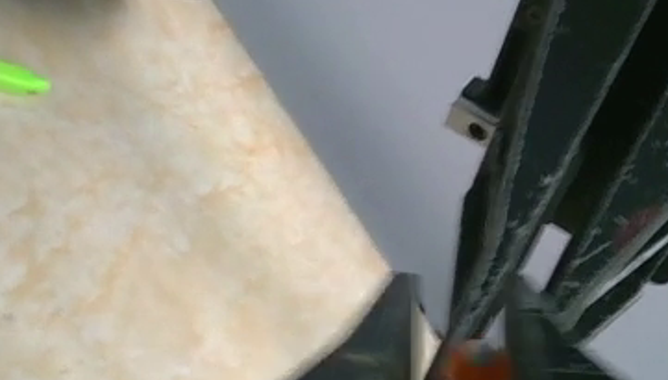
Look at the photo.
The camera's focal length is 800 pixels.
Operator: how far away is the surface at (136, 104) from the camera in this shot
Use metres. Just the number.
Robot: 0.559
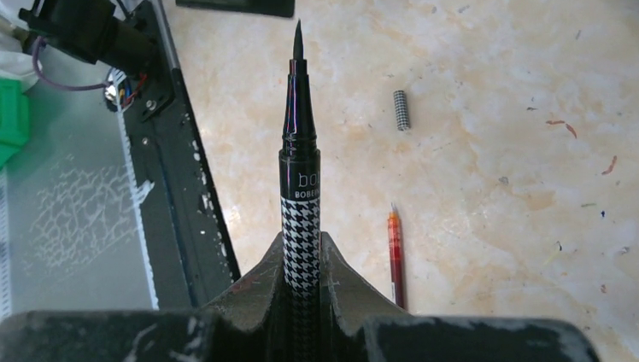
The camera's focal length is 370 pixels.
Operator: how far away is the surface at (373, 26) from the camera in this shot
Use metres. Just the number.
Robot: 0.364
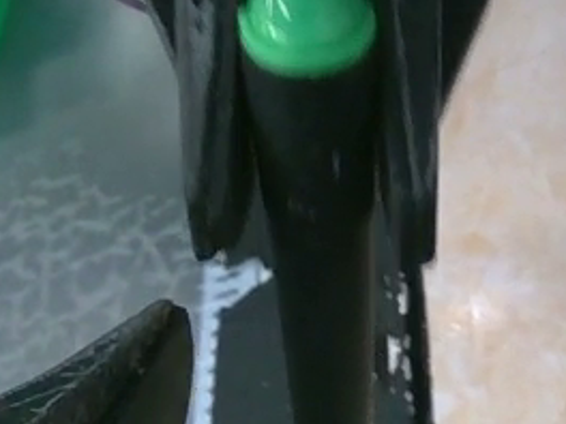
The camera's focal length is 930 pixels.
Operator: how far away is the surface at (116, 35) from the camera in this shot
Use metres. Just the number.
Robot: 0.718
